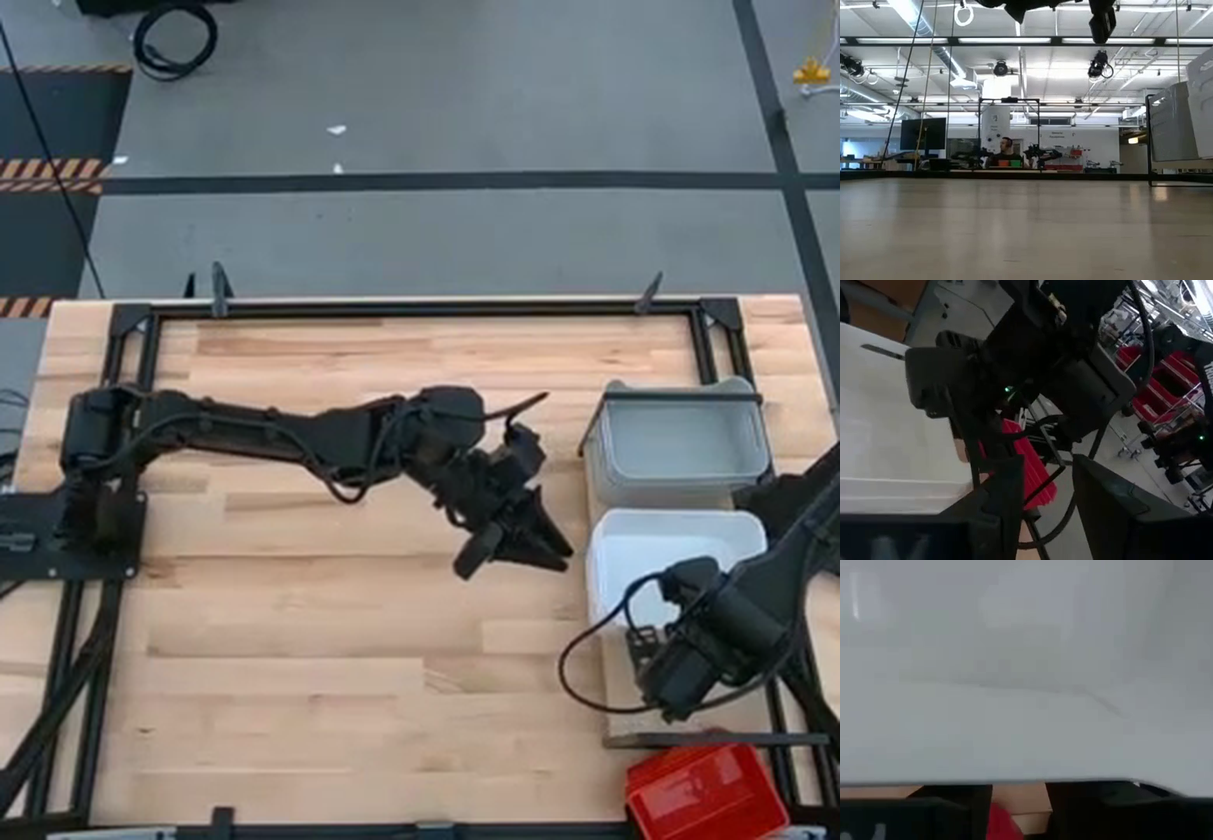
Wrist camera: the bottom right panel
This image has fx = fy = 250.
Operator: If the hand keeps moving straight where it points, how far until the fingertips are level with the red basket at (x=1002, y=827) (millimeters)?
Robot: About 37 millimeters
